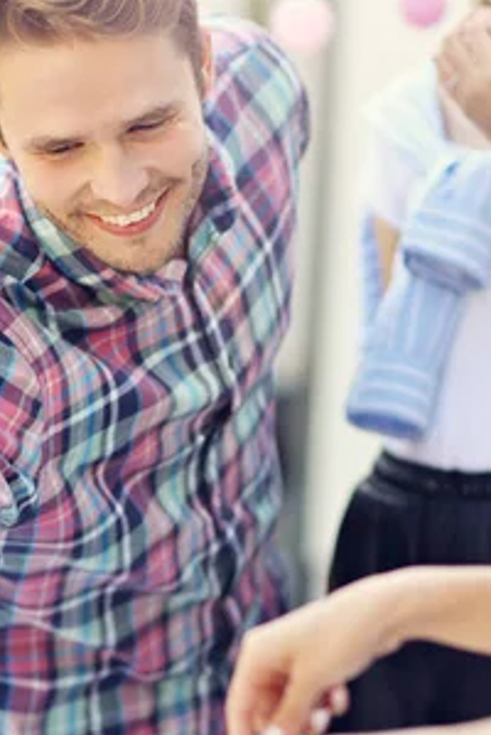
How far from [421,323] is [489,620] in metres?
1.12

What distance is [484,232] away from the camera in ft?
8.79

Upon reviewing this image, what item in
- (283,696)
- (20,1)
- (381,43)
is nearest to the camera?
(283,696)

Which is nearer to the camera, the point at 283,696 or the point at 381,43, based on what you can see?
the point at 283,696

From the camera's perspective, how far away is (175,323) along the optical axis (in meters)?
2.42

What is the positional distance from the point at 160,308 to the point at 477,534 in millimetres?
530

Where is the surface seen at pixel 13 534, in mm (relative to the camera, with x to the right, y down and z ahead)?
(-248, 179, 2368)

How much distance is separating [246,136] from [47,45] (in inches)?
23.0

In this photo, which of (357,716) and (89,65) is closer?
(89,65)

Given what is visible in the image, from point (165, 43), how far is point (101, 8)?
95 mm

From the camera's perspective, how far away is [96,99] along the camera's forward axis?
2105 mm

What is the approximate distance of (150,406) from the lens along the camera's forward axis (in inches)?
93.7

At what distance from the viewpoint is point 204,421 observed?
250cm

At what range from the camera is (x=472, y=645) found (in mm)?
1654

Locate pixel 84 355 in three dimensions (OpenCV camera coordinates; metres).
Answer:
(-0.17, -0.01, 2.29)

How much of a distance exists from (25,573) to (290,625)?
85cm

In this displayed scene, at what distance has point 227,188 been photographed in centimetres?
251

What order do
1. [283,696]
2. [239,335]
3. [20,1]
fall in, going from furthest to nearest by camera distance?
1. [239,335]
2. [20,1]
3. [283,696]

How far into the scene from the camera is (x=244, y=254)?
2.57m

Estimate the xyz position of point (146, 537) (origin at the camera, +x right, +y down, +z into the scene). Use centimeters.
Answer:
(-11, 19, 245)

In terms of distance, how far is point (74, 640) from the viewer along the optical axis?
2.49 m

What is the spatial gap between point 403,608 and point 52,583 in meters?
0.86

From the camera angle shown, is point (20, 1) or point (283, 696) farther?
point (20, 1)
